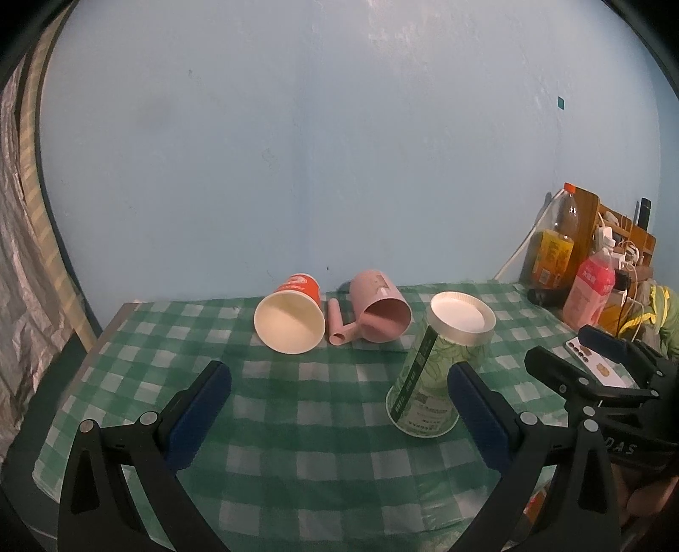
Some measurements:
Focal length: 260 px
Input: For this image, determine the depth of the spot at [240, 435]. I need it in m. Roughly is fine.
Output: 0.22 metres from the camera.
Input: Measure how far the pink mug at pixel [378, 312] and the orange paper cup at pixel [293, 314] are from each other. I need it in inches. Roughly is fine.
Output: It's about 5 inches.
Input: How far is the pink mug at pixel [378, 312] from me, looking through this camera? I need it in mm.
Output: It's 395 millimetres away.
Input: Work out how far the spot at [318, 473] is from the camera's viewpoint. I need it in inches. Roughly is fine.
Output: It's 8 inches away.
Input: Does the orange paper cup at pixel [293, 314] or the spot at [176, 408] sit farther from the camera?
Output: The orange paper cup at pixel [293, 314] sits farther back.
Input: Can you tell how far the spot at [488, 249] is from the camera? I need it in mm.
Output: 484 millimetres or so.
